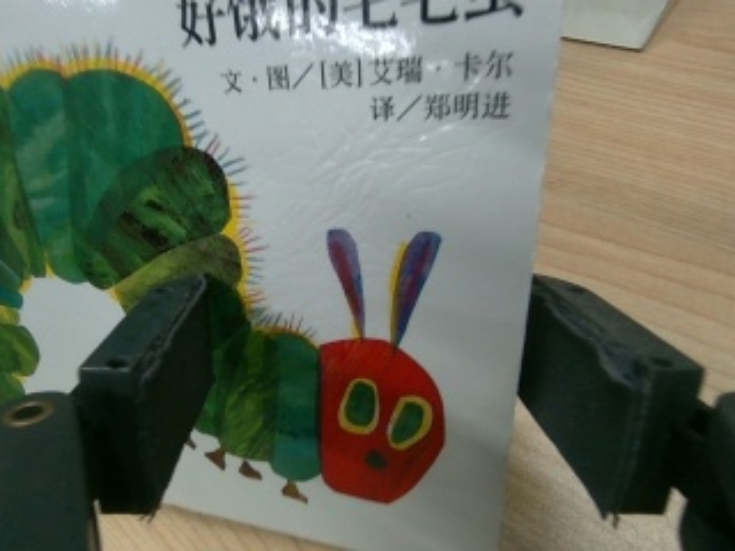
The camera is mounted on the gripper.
Q: Is the spot at 370,221 less than 14 cm out from the lens?
(A) No
(B) Yes
A: B
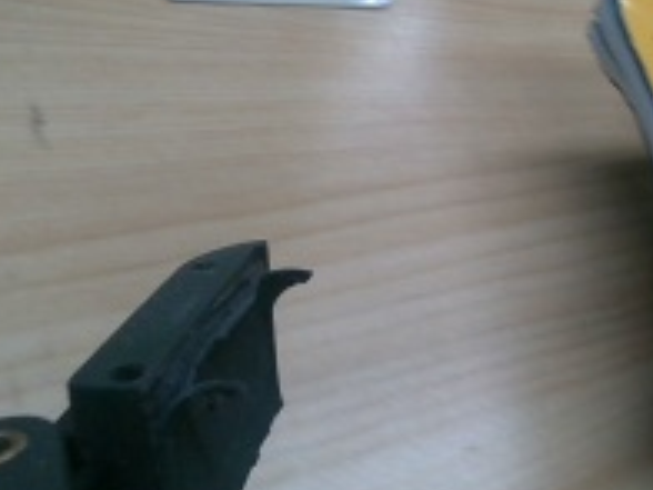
Q: Is the spot at 78,288 less than 30 cm out from the lens?
(A) No
(B) Yes
A: B
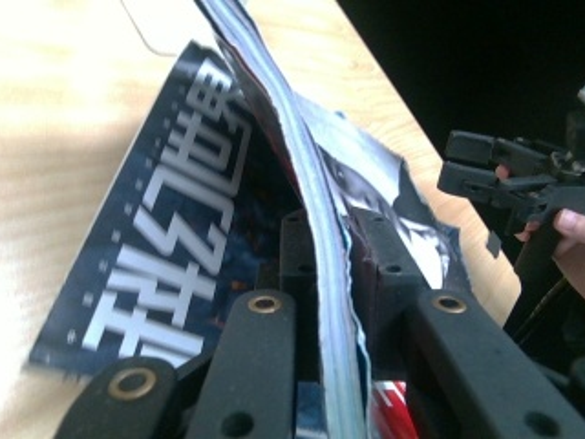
Q: Is the spot at 61,266 less than 25 cm out from the lens?
(A) Yes
(B) No
A: A
